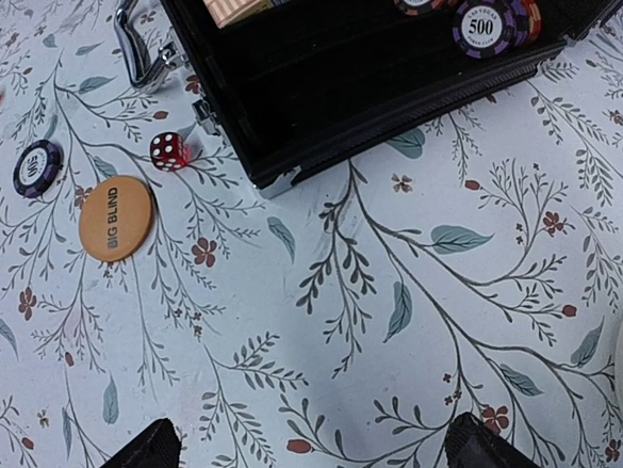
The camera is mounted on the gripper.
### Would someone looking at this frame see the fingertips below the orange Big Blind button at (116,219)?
yes

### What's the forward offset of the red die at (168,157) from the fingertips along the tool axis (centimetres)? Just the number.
11.2

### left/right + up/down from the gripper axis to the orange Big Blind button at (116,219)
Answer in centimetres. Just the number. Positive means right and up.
(-10.3, 2.9)

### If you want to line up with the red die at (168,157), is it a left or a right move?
left

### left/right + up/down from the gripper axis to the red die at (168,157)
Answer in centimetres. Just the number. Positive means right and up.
(-7.1, 5.9)

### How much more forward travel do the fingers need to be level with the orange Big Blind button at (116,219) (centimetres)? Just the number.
10.5

